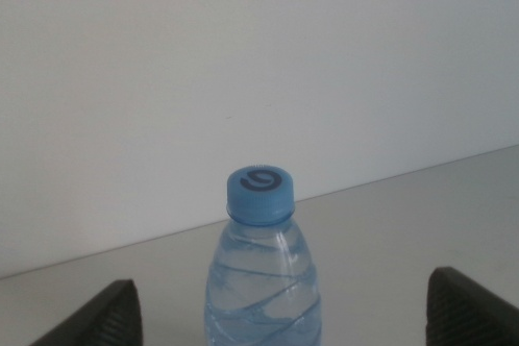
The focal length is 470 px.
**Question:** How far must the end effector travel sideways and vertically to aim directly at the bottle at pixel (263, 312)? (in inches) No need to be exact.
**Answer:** left 0 inches and down 3 inches

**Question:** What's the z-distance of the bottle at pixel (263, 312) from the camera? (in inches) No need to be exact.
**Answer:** approximately 10 inches

